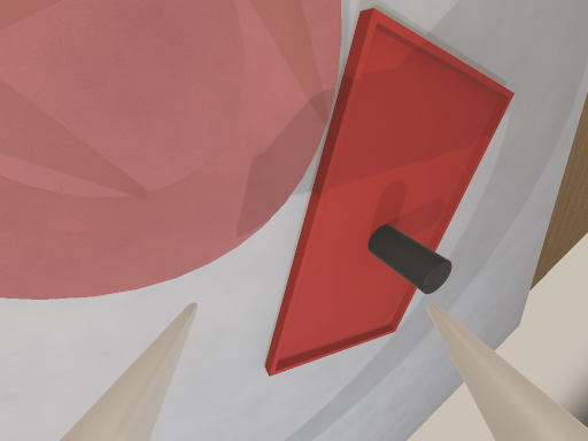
Is it more than 9.8 cm from the camera to the plate seen at [152, 133]?
yes
Tell me the depth offset from point [92, 239] to point [439, 262].
Just about 7.2 cm.
Depth to point [110, 219], please.
It's 12.7 cm away.
depth from camera for the tray seen at [381, 182]
It's about 21.7 cm away.
How far does the camera sit from the cylinder seen at [410, 258]?
20.9 cm, roughly.
Depth to point [255, 432], please.
Around 30.7 cm.
